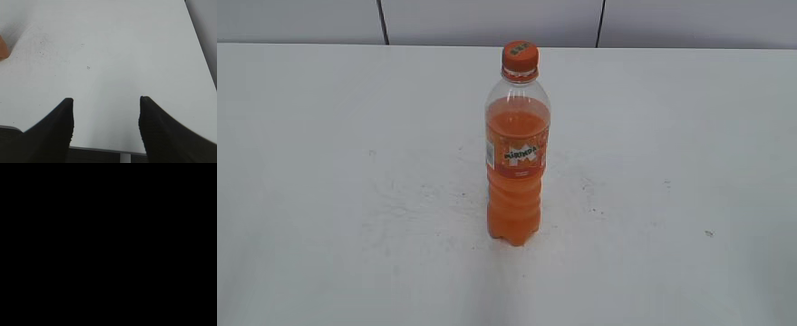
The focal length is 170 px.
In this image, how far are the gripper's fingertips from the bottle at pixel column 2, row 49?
371 mm
